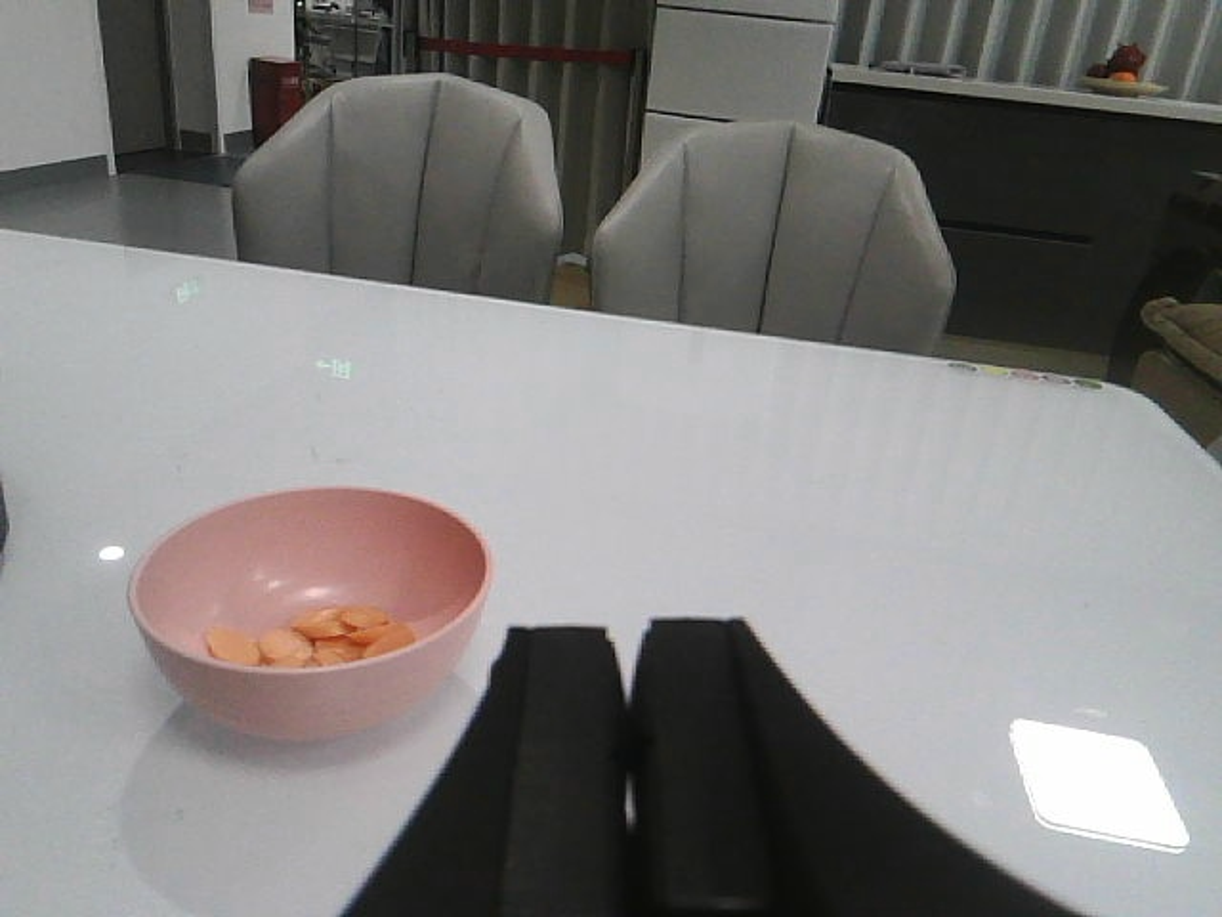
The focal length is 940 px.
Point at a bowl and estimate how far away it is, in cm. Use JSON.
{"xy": [270, 558], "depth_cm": 41.9}
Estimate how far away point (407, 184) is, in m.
1.410
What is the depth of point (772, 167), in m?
1.316
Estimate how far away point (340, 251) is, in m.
1.413
